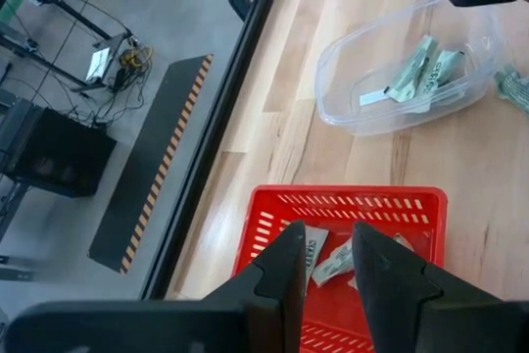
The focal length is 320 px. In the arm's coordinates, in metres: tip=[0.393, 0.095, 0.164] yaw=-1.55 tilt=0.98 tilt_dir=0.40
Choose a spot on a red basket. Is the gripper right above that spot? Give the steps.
Red basket: at (403, 210)
Going straight down, the gripper lands at: (418, 303)
Gap right in the picture ≈ 0.005 m (measured parallel to the ground, though from here the point appears left of the landing spot)
Gap up in the picture ≈ 0.057 m
Picture right, in the arm's axes = (cos(yaw), sin(yaw)) = (cos(-1.55), sin(-1.55)) = (0.021, -1.000)
Picture up, in the arm's axes = (-sin(yaw), cos(yaw)) = (1.000, 0.021)
Move = gap right × picture right + gap up × picture up = 0.005 × (0.021, -1.000) + 0.057 × (1.000, 0.021) = (0.057, -0.004) m
New position = tip + move = (0.393, 0.095) + (0.057, -0.004) = (0.450, 0.091) m
Distance to move = √(0.057² + (-0.004)²) = 0.057 m
Lined up (within 0.02 m)? 0.057 ≥ 0.02, so no
